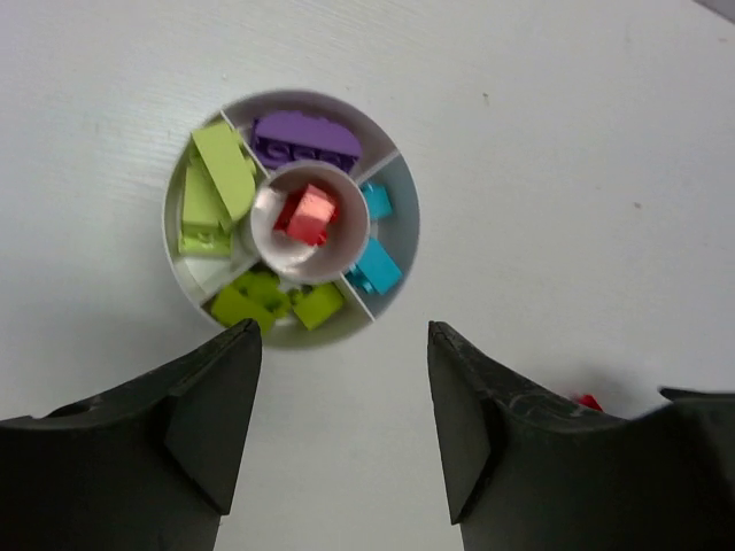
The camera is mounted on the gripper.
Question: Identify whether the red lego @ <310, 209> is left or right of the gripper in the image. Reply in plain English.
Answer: It's left for the red lego @ <310, 209>.

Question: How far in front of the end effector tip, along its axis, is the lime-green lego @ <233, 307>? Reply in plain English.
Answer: Around 5.8 cm to go.

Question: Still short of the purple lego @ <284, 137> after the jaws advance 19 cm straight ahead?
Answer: Nope

